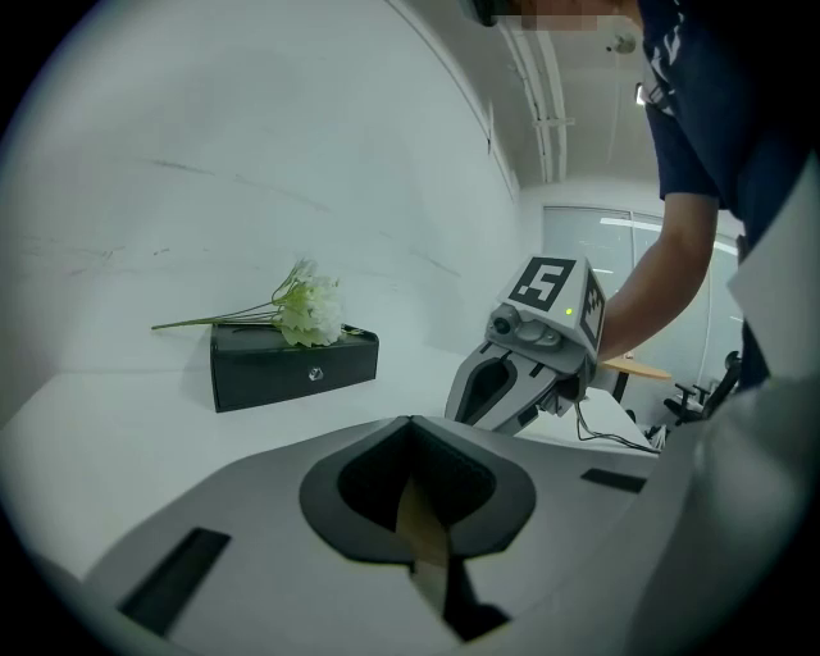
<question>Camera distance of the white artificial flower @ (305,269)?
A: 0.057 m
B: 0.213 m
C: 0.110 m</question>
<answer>B</answer>
